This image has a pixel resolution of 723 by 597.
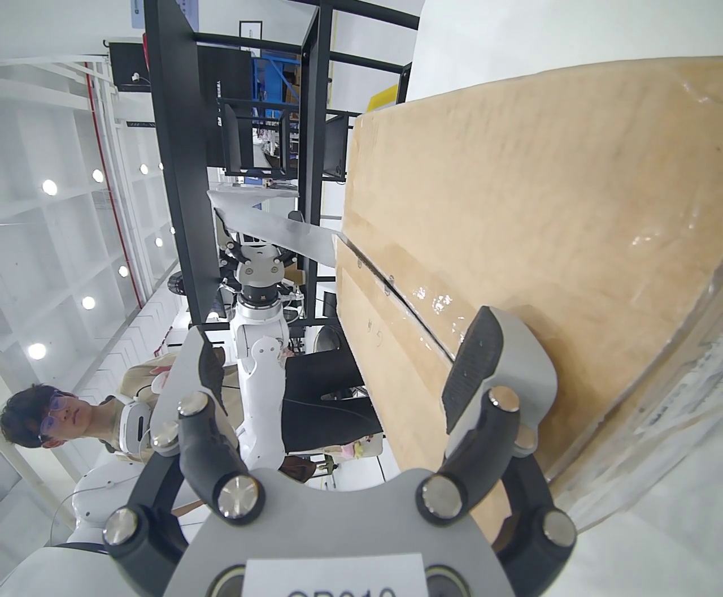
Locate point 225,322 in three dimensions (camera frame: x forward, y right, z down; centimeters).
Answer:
(78.8, -35.9, 7.4)

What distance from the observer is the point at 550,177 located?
87 mm

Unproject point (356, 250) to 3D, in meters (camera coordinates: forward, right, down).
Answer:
(0.269, 0.005, -0.044)

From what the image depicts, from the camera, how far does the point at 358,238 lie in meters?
0.264

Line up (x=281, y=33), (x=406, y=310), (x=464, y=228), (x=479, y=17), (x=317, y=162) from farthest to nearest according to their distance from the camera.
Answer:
1. (x=281, y=33)
2. (x=317, y=162)
3. (x=479, y=17)
4. (x=406, y=310)
5. (x=464, y=228)

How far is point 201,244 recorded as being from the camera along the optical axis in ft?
2.572

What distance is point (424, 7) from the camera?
1.378 ft

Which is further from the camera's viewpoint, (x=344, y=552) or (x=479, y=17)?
(x=479, y=17)

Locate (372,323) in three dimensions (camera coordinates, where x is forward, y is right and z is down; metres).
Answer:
(0.241, 0.019, 0.024)

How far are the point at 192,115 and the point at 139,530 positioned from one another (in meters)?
0.926

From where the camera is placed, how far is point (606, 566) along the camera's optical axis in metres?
0.195

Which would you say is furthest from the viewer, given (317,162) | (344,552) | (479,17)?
(317,162)

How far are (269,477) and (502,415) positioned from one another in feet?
0.189

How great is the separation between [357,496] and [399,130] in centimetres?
19.6

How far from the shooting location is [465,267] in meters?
0.130

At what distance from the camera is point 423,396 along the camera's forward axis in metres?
0.167

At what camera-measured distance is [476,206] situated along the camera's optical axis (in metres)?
0.120

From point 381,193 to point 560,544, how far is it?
207mm

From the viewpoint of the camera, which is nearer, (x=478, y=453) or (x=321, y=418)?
(x=478, y=453)

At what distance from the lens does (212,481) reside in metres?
0.062

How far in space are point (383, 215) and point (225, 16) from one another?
3.606 meters

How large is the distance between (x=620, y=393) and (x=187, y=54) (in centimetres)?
101.3

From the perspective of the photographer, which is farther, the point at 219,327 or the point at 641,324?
the point at 219,327
